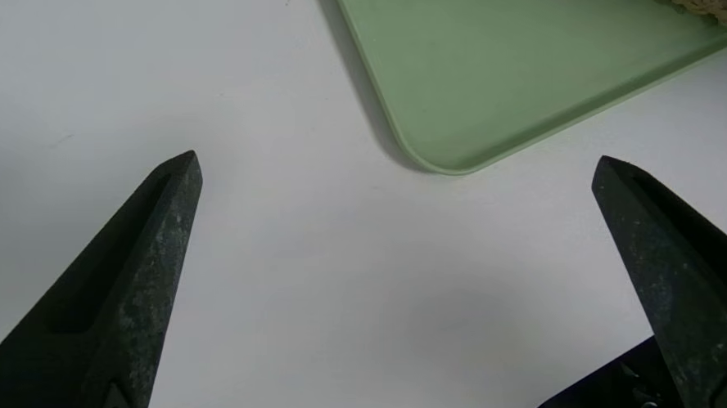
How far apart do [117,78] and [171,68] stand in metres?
0.025

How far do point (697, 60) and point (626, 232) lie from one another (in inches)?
10.37

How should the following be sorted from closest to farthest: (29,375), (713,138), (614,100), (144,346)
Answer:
1. (29,375)
2. (144,346)
3. (614,100)
4. (713,138)

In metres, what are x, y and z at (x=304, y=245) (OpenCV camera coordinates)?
(-0.030, 0.021, 0.271)

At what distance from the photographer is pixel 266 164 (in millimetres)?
265

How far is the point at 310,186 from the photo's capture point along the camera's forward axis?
27.1 centimetres

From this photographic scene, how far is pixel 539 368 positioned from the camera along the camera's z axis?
30.5cm

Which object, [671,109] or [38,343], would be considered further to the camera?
[671,109]

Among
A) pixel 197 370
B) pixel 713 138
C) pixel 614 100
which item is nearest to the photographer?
pixel 197 370

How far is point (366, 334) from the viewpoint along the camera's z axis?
11.00 inches

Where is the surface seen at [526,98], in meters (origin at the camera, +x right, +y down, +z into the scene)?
(0.092, -0.060, 0.297)

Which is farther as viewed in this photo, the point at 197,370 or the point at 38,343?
the point at 197,370

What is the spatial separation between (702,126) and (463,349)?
20.6cm

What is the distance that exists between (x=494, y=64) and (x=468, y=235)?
0.316 feet

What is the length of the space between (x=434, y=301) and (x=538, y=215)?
78 mm

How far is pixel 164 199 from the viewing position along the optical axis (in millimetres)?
104

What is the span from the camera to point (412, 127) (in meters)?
0.281

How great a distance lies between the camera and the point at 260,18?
0.263m

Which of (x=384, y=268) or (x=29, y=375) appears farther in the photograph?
(x=384, y=268)

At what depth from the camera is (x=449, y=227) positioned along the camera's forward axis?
11.41 inches

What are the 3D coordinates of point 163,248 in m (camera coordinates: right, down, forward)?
(-0.038, 0.009, 0.100)

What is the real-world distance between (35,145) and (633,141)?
32.3 centimetres

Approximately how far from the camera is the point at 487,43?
0.291 m
